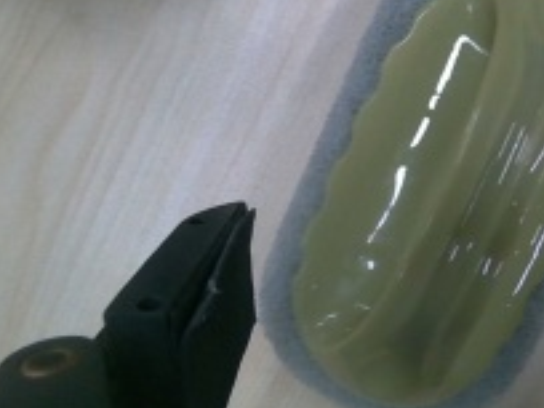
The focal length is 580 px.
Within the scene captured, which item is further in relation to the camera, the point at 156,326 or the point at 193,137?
the point at 193,137

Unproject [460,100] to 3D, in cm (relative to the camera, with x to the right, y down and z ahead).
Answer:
(4.5, -2.5, 13.4)

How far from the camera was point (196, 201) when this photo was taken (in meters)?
0.185

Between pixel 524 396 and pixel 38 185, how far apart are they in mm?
167

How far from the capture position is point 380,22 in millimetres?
173

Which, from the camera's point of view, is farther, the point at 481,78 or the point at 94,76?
the point at 94,76

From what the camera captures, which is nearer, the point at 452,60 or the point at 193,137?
the point at 452,60

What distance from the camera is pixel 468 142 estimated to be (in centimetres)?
13.3

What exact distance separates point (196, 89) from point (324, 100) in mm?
39

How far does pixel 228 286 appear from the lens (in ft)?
0.292

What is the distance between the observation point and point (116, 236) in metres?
0.188

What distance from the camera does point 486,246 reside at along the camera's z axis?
138 millimetres

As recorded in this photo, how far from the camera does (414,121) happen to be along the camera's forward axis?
13.9 centimetres

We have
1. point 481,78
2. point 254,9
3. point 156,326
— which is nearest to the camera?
point 156,326

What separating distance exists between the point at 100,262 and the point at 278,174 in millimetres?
62

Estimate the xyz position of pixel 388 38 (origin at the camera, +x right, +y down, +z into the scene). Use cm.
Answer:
(3.6, -5.0, 17.3)

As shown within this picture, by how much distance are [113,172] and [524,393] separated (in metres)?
0.148

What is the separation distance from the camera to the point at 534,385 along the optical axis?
176 millimetres

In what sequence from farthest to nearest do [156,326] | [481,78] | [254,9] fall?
1. [254,9]
2. [481,78]
3. [156,326]

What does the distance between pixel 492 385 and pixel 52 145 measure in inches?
6.20

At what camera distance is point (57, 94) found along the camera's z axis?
187 mm

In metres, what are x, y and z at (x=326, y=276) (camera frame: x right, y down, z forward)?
(0.015, 0.019, 0.149)
